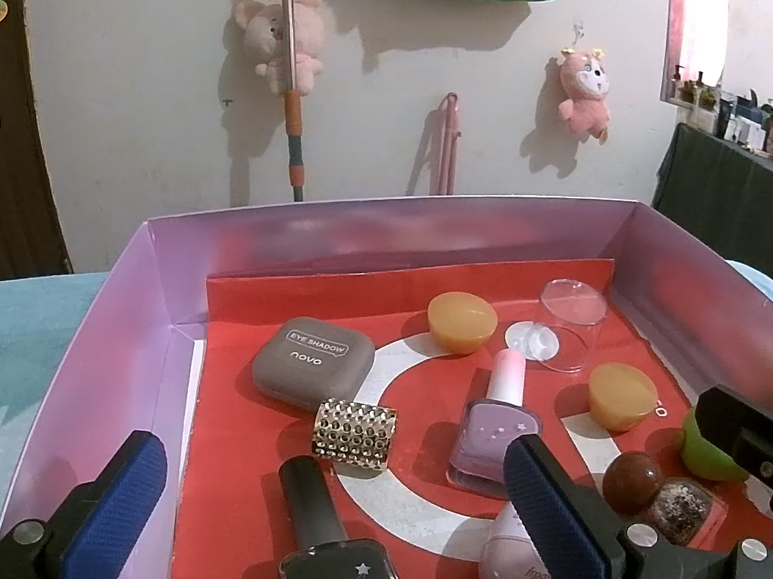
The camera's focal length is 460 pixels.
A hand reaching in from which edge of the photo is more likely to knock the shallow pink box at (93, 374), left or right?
left

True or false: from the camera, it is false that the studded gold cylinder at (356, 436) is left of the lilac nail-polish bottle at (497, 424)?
false

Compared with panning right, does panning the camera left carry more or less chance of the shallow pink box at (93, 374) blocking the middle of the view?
more

